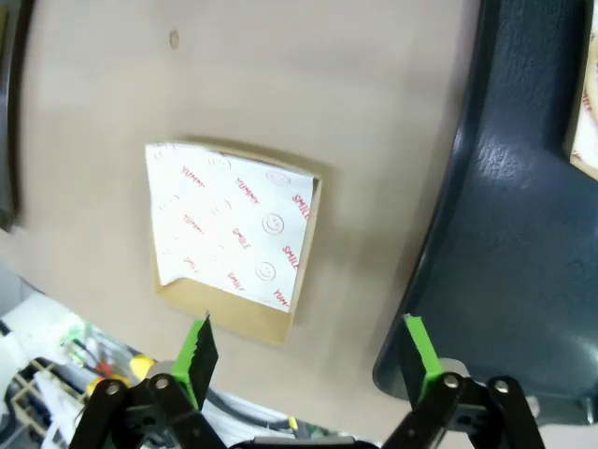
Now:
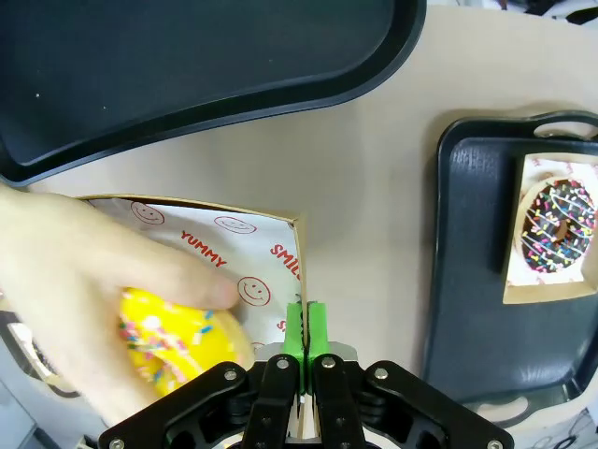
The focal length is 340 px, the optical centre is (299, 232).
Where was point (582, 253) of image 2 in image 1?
out of view
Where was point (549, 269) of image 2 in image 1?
out of view
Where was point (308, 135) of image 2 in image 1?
out of view
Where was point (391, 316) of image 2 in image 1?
[394, 158]
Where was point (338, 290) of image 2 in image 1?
[326, 87]
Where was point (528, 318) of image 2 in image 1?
[584, 248]
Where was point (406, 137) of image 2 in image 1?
out of view
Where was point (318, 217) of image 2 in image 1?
out of view
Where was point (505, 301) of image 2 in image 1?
[573, 163]
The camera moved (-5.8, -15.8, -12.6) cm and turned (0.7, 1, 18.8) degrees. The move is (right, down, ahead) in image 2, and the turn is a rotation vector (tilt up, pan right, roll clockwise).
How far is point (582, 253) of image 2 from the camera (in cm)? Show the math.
Match in image 1: out of view, so can't triangulate
Depth ~ 25.7 cm
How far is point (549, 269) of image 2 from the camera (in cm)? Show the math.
Match in image 1: out of view, so can't triangulate
Depth ~ 26.0 cm
